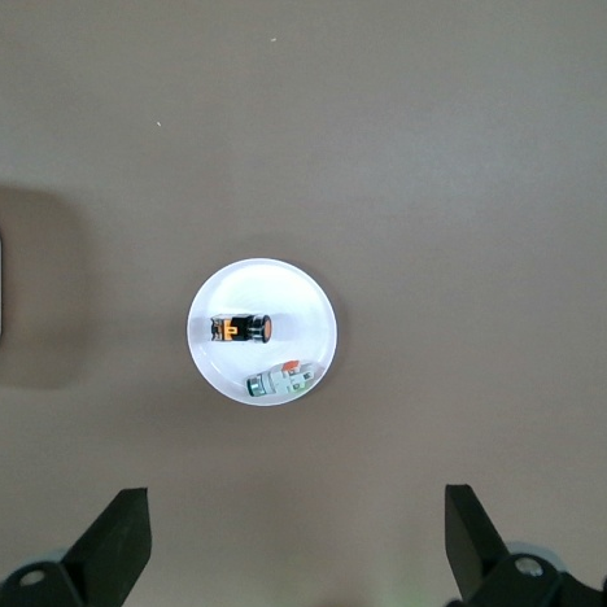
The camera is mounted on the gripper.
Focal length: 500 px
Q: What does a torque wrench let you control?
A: It lets you tighten a bolt or nut to a chosen amount of turning force.
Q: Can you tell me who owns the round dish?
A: No, the photo can't show that.
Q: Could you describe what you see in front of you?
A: I'm looking down at a plain, grayish-brown surface with a round white dish near the middle. Two small objects lie in the dish, one mostly black and orange and the other mostly pale with an orange patch. My two dark gripper fingers show at the bottom corners, and part of something else peeks in at the left edge.
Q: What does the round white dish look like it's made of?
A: Probably plastic or glazed ceramic.
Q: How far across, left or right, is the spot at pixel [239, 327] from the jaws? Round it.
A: left 4 inches
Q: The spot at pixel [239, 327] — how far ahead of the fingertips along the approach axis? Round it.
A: 17 inches
